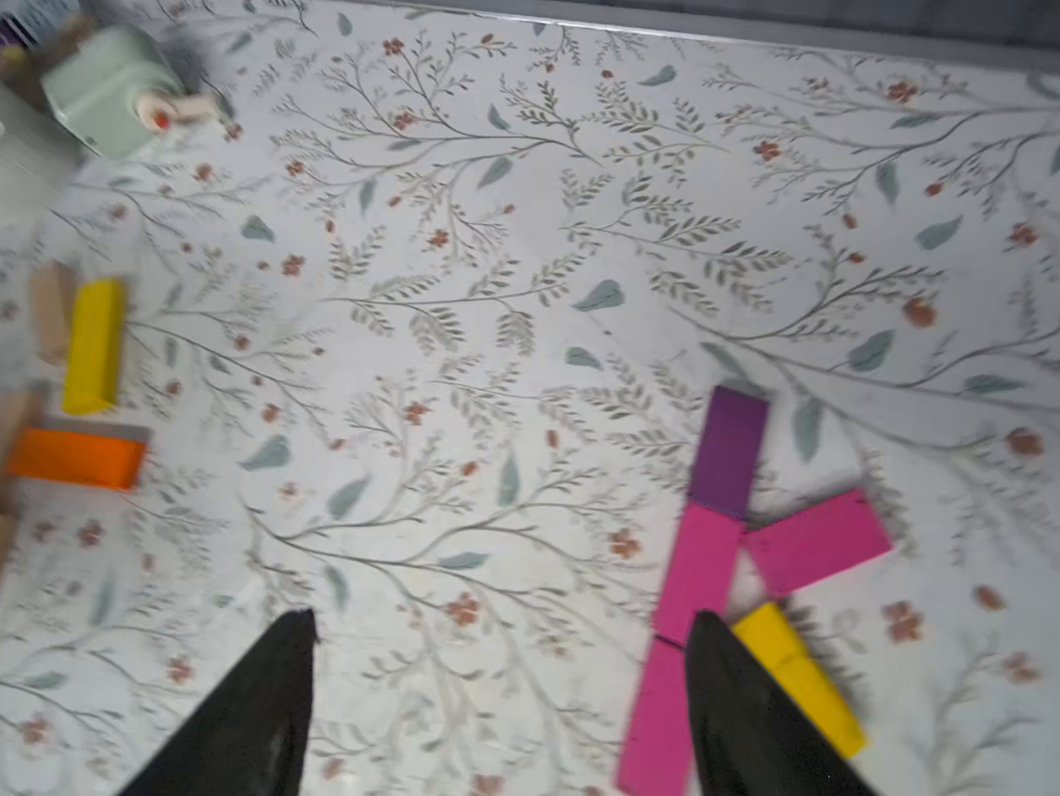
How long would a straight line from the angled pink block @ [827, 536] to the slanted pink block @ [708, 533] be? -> approximately 5 cm
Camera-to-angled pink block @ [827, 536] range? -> approximately 27 cm
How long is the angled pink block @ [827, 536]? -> approximately 6 cm
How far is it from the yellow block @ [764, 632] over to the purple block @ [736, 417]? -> approximately 9 cm
